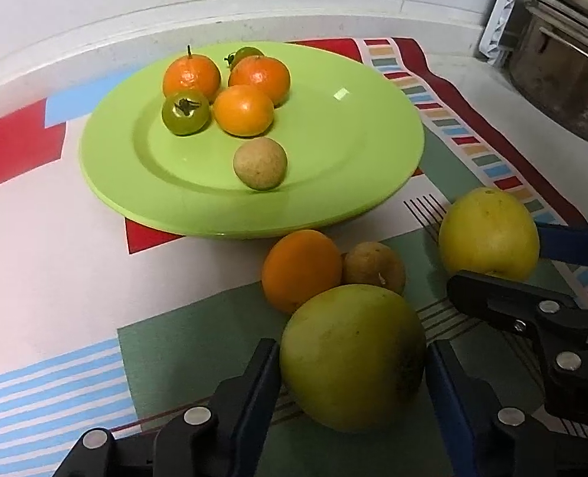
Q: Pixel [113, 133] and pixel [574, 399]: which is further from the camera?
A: Pixel [113, 133]
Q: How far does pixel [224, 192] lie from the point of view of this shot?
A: About 186mm
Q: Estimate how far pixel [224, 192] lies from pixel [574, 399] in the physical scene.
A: About 174mm
